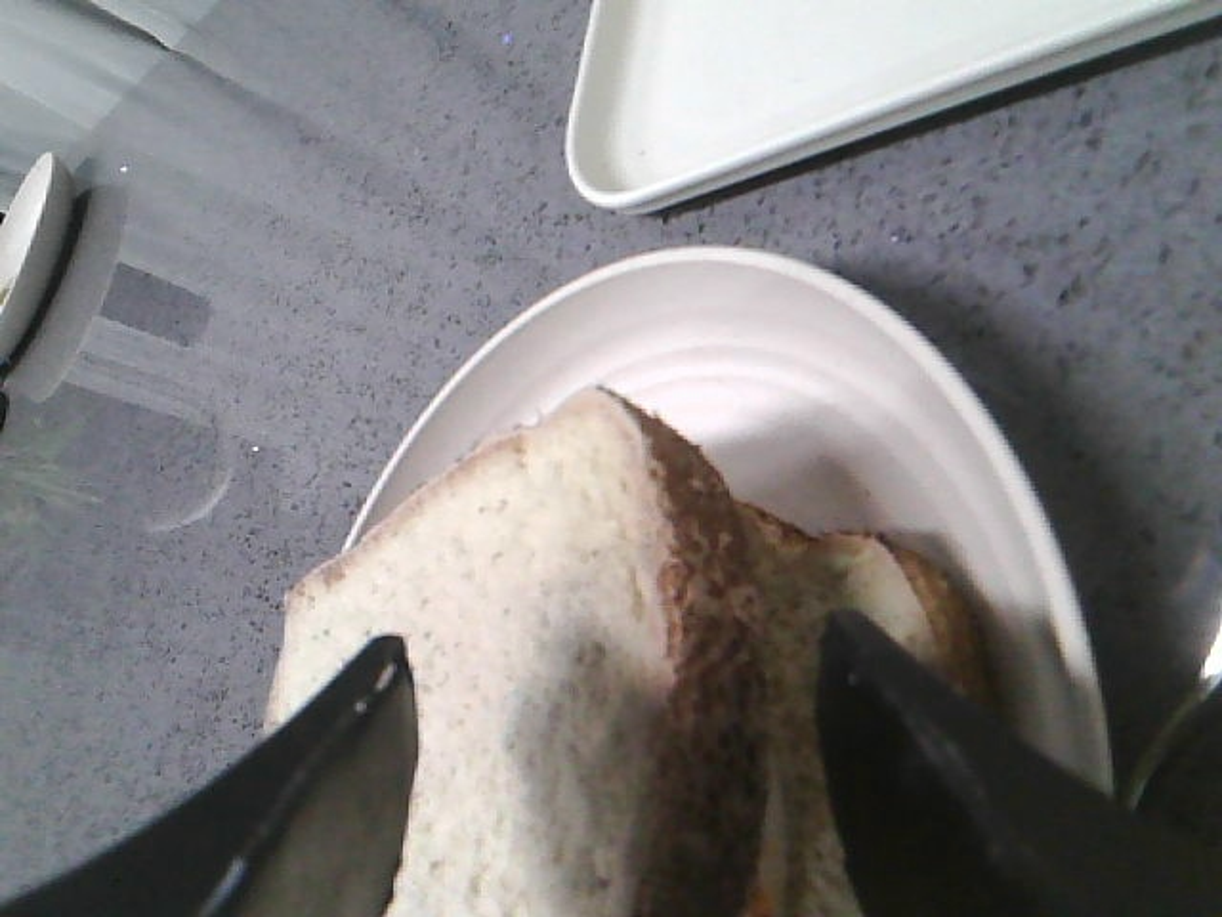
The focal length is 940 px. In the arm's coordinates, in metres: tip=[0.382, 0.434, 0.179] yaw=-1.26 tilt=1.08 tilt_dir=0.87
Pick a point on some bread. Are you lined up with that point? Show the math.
Bread: at (608, 621)
Spot straight below the gripper: (629, 694)
Error right in the image ~ -0.003 m
Error up in the image ~ 0.009 m
Image right, in the arm's axes = (cos(yaw), sin(yaw)) = (cos(-1.26), sin(-1.26)) = (0.306, -0.952)
Image up, in the arm's axes = (-sin(yaw), cos(yaw)) = (0.952, 0.306)
Move = error right * image right + error up * image up = -0.003 * (0.306, -0.952) + 0.009 * (0.952, 0.306) = (0.008, 0.006) m
Goal = tip + move = (0.382, 0.434) + (0.008, 0.006) = (0.390, 0.440) m
Distance to move = sqrt(0.008**2 + 0.006**2) = 0.010 m
Lined up (within 0.02 m)? 0.010 < 0.02, so yes
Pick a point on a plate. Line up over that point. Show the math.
Plate: at (833, 419)
Spot straight below the gripper: (629, 694)
Error right in the image ~ 0.008 m
Error up in the image ~ 0.051 m
Image right, in the arm's axes = (cos(yaw), sin(yaw)) = (cos(-1.26), sin(-1.26)) = (0.306, -0.952)
Image up, in the arm's axes = (-sin(yaw), cos(yaw)) = (0.952, 0.306)
Move = error right * image right + error up * image up = 0.008 * (0.306, -0.952) + 0.051 * (0.952, 0.306) = (0.051, 0.008) m
Goal = tip + move = (0.382, 0.434) + (0.051, 0.008) = (0.433, 0.442) m
Distance to move = sqrt(0.051**2 + 0.008**2) = 0.052 m
Already lined up (within 0.02 m)? 0.052 >= 0.02, so no
